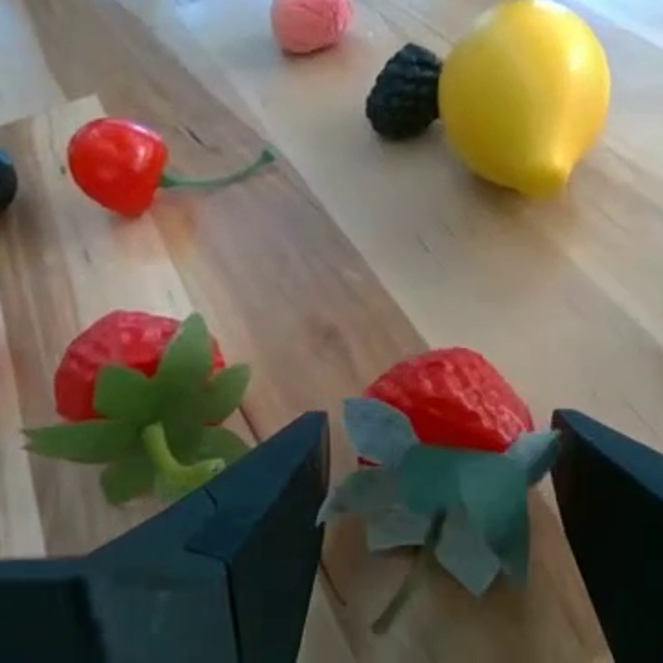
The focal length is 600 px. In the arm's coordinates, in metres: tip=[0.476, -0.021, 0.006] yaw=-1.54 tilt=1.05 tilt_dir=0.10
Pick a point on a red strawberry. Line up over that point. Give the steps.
Red strawberry: at (127, 337)
Where the gripper would land: (448, 433)
Offset right in the picture ≈ -0.055 m
Offset up in the picture ≈ 0.011 m
Picture right, in the arm's axes = (cos(yaw), sin(yaw)) = (cos(-1.54), sin(-1.54)) = (0.031, -1.000)
Picture up, in the arm's axes = (-sin(yaw), cos(yaw)) = (1.000, 0.031)
Move = offset right · picture right + offset up · picture up = -0.055 · (0.031, -1.000) + 0.011 · (1.000, 0.031) = (0.009, 0.055) m
New position = tip + move = (0.476, -0.021) + (0.009, 0.055) = (0.485, 0.034) m
Length of the move = √(0.009² + 0.055²) = 0.056 m
Lined up already (within 0.02 m)? 0.056 ≥ 0.02, so no
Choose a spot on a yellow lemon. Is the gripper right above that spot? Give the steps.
Yellow lemon: at (523, 74)
Where the gripper would land: (448, 433)
Offset right in the picture ≈ 0.022 m
Offset up in the picture ≈ 0.080 m
Picture right, in the arm's axes = (cos(yaw), sin(yaw)) = (cos(-1.54), sin(-1.54)) = (0.031, -1.000)
Picture up, in the arm's axes = (-sin(yaw), cos(yaw)) = (1.000, 0.031)
Move = offset right · picture right + offset up · picture up = 0.022 · (0.031, -1.000) + 0.080 · (1.000, 0.031) = (0.081, -0.020) m
New position = tip + move = (0.476, -0.021) + (0.081, -0.020) = (0.557, -0.041) m
Length of the move = √(0.081² + (-0.020)²) = 0.083 m
Lined up (within 0.02 m)? 0.083 ≥ 0.02, so no
